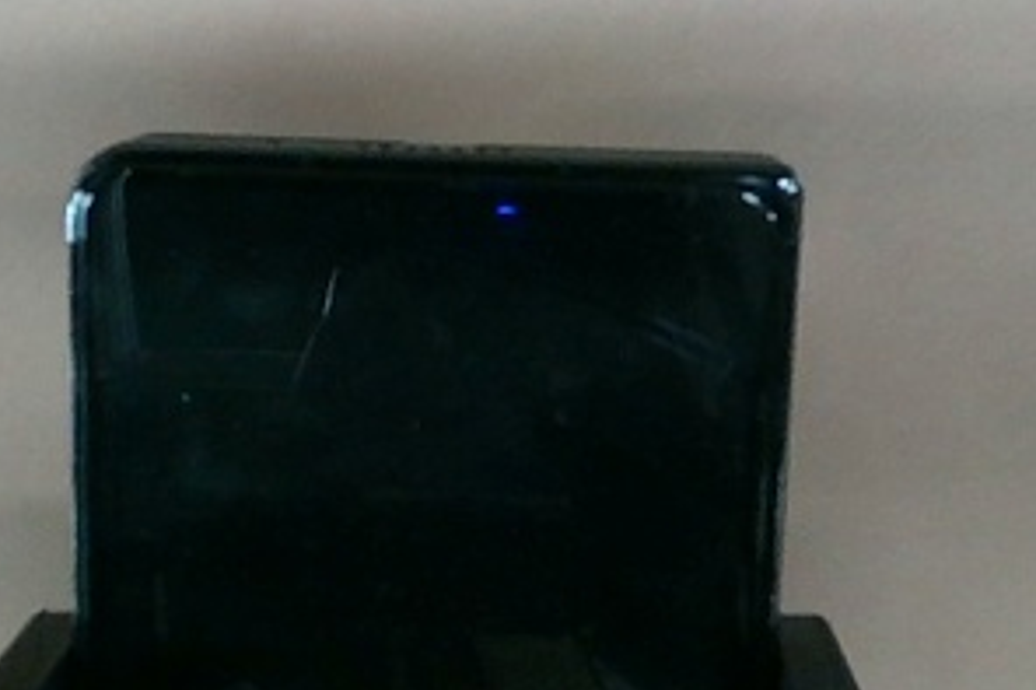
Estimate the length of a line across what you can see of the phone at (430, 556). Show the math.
Real size ≈ 7.0 cm
Endpoints: (78, 556), (775, 556)
Size in pixels = 775 - 78 = 697 px
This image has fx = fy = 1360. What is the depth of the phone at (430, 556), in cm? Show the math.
Depth = focal length × real size / size in pixels = 1360 × 7.0 / 697 = 13.7 cm
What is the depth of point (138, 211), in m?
0.129
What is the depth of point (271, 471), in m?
0.133
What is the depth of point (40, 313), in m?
0.196
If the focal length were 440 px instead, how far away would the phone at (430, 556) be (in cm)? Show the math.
Depth = focal length × real size / size in pixels = 440 × 7.0 / 697 = 4.4 cm
